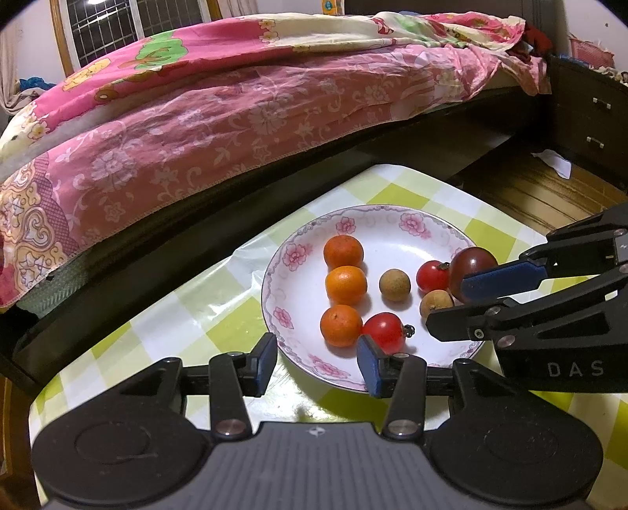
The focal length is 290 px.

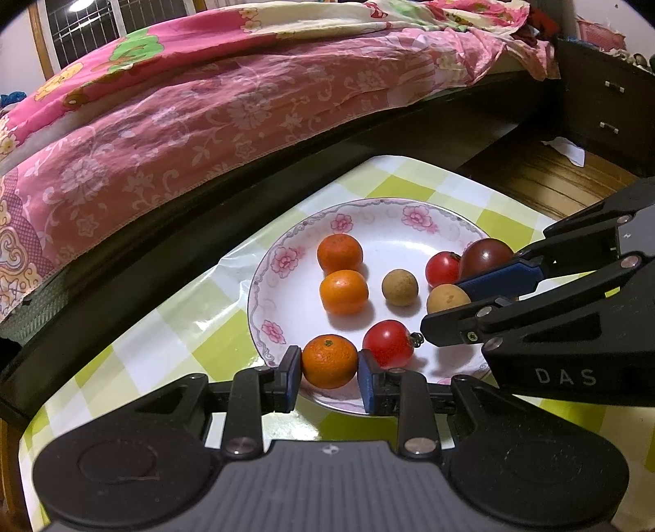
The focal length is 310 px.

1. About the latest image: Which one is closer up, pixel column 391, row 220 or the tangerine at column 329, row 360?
The tangerine at column 329, row 360.
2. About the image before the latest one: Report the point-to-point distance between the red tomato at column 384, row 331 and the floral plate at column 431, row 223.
125 millimetres.
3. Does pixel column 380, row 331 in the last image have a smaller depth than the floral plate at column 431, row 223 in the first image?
Yes.
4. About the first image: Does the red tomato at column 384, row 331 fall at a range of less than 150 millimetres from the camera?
No.
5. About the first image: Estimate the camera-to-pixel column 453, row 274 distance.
182 millimetres.
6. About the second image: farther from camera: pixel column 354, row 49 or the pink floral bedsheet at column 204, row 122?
Pixel column 354, row 49.
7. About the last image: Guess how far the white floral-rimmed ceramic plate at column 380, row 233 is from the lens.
255 millimetres.
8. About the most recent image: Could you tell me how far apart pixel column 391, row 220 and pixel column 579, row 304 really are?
194 millimetres.
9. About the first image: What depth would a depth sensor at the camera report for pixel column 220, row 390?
78 millimetres.
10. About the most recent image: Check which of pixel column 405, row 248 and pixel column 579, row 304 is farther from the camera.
Pixel column 405, row 248.
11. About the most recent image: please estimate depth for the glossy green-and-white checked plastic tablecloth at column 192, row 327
229 millimetres.
